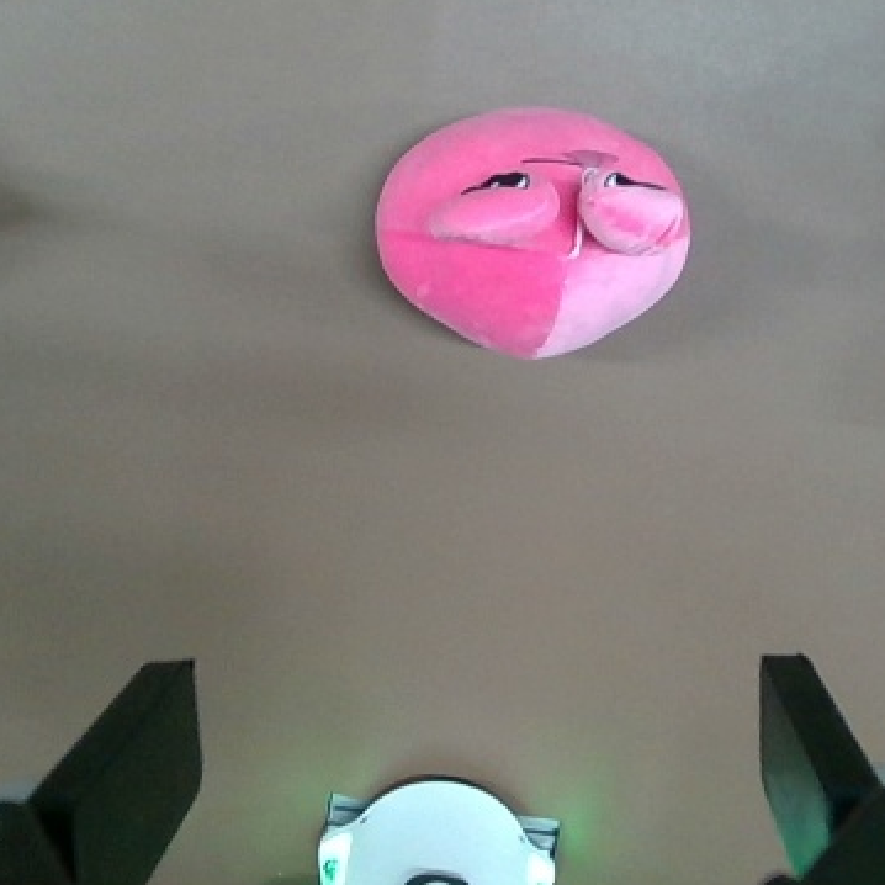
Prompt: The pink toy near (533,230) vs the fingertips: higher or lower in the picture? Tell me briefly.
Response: The pink toy near (533,230) is higher in the picture.

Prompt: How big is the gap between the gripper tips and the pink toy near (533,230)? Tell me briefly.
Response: The gap between the jaw tips and the pink toy near (533,230) is about 335 millimeters.

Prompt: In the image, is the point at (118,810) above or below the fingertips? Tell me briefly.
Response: In the image, the point at (118,810) is below the fingertips.

